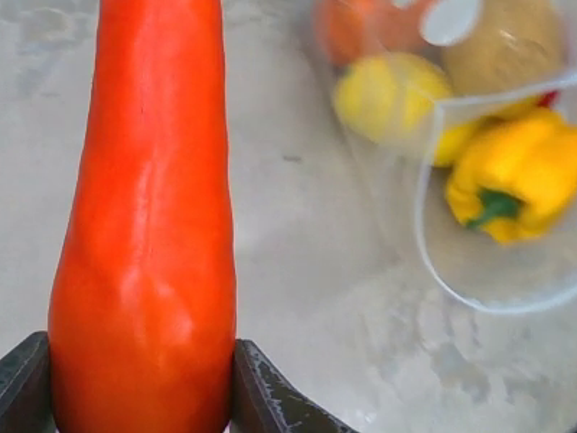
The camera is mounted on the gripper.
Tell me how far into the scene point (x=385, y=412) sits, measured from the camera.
roughly 40.8 centimetres
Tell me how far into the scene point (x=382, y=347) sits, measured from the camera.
roughly 42.0 centimetres
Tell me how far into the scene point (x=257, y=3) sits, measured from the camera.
roughly 45.3 centimetres
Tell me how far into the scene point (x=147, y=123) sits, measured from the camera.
roughly 12.6 centimetres
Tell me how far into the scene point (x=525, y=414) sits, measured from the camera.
roughly 45.1 centimetres
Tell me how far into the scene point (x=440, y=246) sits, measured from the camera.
roughly 45.9 centimetres
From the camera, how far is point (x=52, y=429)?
roughly 12.5 centimetres
